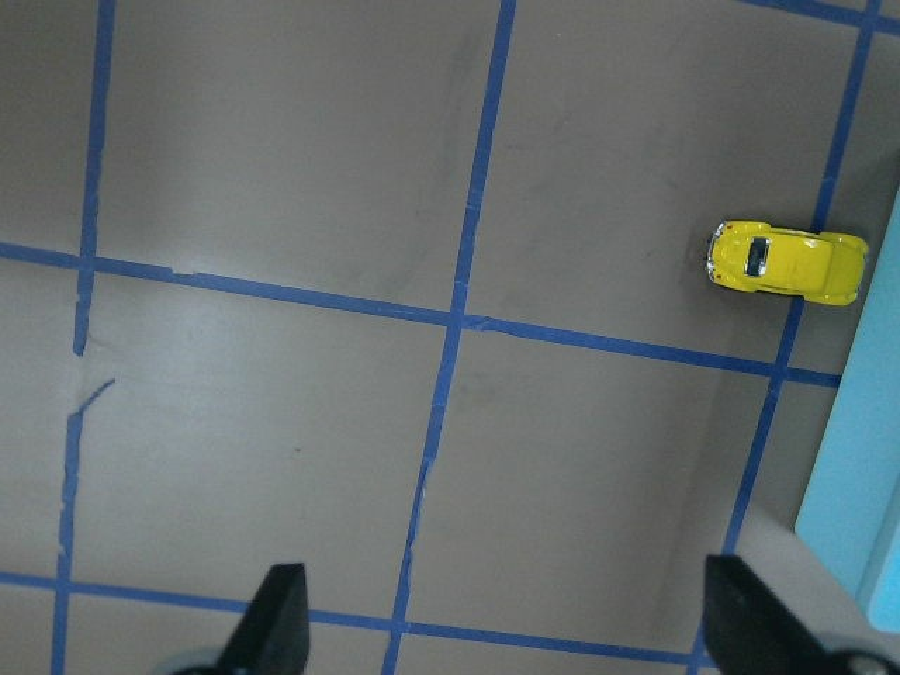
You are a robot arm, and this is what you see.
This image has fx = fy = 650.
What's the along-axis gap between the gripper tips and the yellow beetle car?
27.6 cm
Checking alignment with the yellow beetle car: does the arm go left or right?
right
